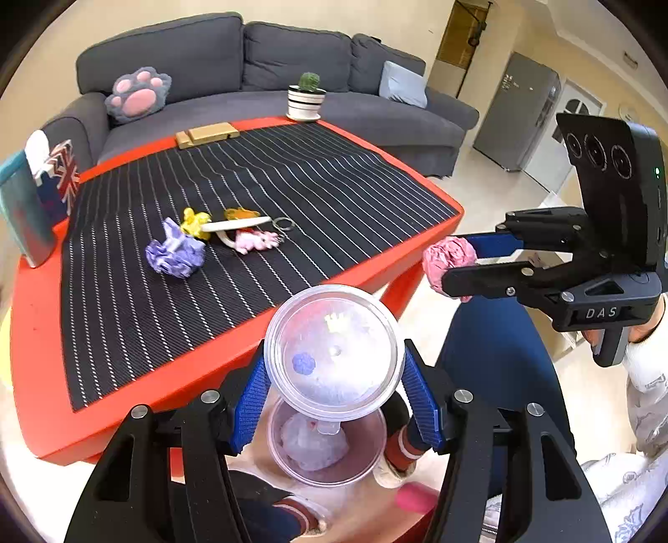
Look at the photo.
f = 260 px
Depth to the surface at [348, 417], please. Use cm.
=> around 9.1 cm
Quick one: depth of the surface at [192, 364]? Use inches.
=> around 6.6 in
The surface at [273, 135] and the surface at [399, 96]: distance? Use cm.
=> around 131.3 cm
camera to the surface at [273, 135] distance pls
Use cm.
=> around 46.1 cm
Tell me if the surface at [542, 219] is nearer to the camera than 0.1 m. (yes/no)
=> no
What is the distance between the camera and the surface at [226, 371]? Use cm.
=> around 18.2 cm
